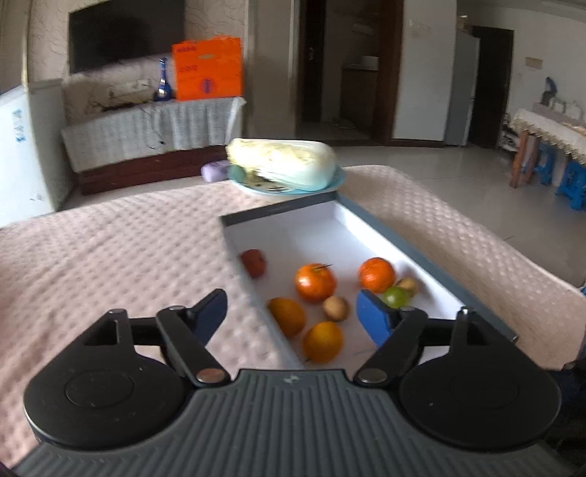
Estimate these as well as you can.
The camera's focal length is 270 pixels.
### Depth of the spot at 329,305 from the viewer?
~23.8 cm

### Estimate the camera's range to the box near 278,212.
~35.7 cm

### How far away from the viewer does the spot at 352,153 sit?
~235.8 cm

### In this picture, how far from the camera is the spot at 483,397?
~4.2 cm

### If I'm looking through this camera, how far away is the spot at 279,156?
~44.4 cm

### Give the depth of the spot at 285,106 relative to the camera.
~202.8 cm

### Is it the spot at 260,265 or the spot at 112,228 that's closer to the camera?
the spot at 260,265

### distance from the spot at 112,228 to the box near 278,212?
~27.0 cm

